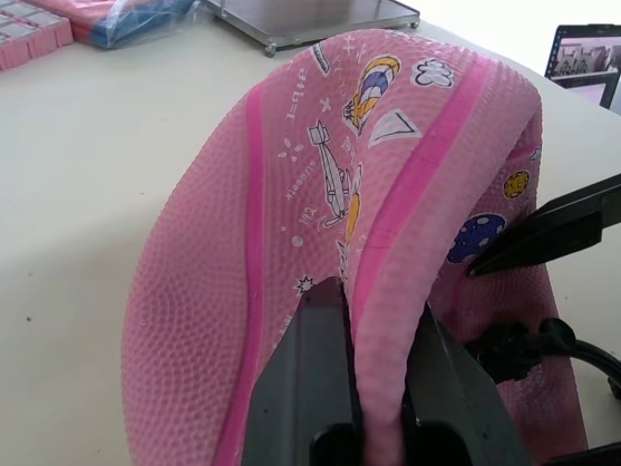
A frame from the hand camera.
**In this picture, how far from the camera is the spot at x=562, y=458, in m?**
Around 0.139 metres.

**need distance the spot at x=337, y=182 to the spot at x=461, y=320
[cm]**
Around 7.2 centimetres.

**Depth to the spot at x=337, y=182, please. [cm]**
Around 12.2 centimetres.

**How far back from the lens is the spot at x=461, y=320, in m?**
Around 0.155 metres.

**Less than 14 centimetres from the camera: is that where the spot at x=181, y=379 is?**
Yes.

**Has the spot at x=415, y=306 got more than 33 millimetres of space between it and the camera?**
Yes.

